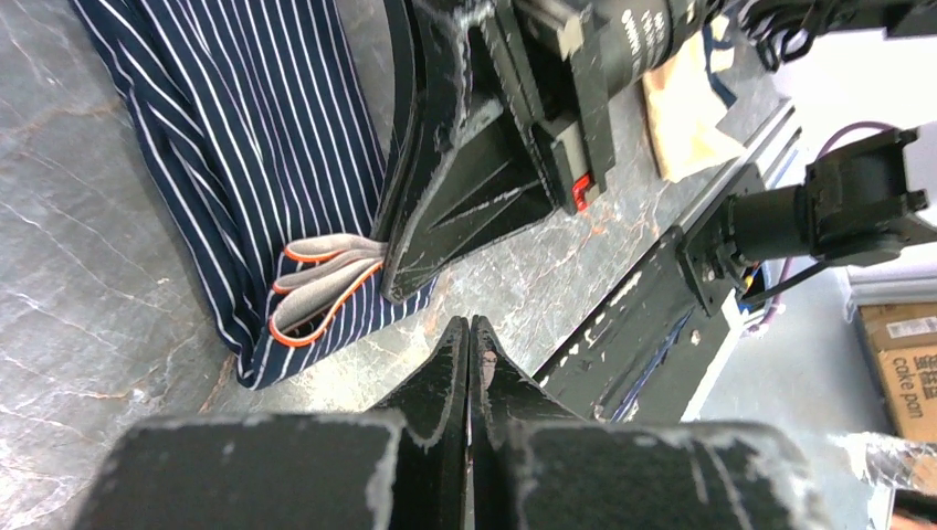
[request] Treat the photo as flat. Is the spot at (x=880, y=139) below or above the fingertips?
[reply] above
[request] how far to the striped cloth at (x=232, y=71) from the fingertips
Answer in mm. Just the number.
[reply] 137
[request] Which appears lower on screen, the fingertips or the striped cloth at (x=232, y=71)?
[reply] the fingertips
